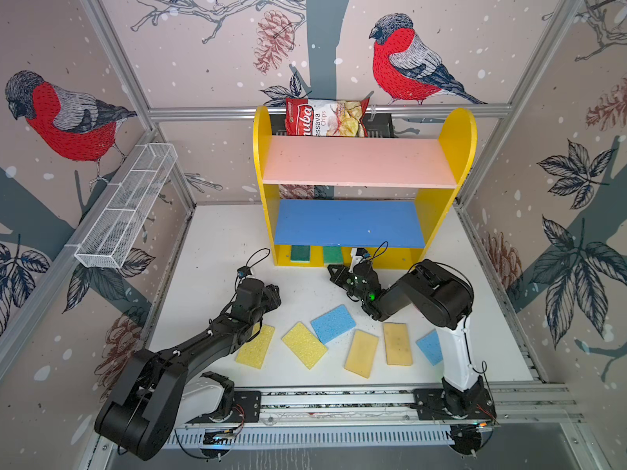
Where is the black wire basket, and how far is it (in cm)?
(376, 125), 92.8 cm
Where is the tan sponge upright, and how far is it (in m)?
(397, 347), 0.837 m
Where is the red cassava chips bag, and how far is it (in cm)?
(305, 117), 87.5 cm
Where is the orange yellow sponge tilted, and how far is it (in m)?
(360, 360), 0.816 m
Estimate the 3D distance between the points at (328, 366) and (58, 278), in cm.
67.9
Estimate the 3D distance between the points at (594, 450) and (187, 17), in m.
1.510
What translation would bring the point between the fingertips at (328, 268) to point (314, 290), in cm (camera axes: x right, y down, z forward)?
-5.1, 7.1, -3.4
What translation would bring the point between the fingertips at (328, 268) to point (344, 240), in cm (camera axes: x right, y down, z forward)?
4.7, -10.2, -8.7
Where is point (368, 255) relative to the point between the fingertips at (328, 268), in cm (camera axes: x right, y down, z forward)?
12.7, -5.3, -7.7
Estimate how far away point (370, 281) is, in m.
0.789
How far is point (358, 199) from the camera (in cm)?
126.4
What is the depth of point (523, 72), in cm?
86.1
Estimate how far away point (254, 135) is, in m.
0.657
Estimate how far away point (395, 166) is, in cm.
76.0
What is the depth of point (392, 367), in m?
0.812
